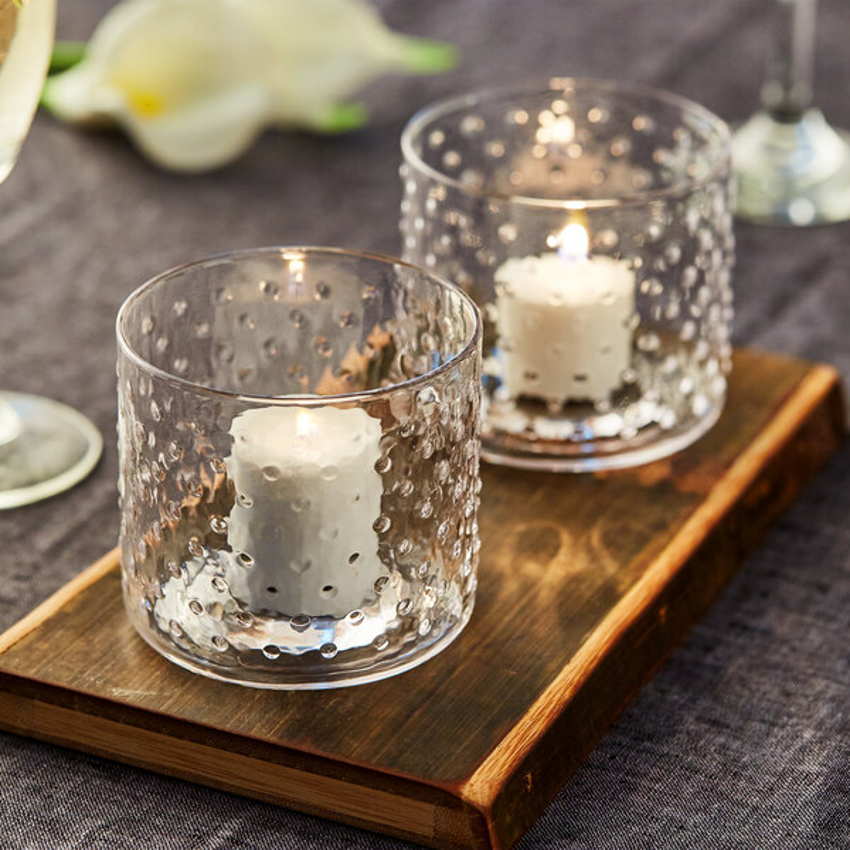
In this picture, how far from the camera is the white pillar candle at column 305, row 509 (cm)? Depth: 61.5 cm.
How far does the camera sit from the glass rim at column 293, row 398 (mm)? Depth: 594 mm.
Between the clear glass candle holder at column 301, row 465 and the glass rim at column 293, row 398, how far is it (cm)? They're about 2.4 cm apart.
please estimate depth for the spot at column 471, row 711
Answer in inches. 24.7 in.
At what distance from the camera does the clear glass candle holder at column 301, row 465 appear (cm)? Maybe 61.2 cm.
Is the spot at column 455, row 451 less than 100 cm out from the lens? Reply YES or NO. YES.
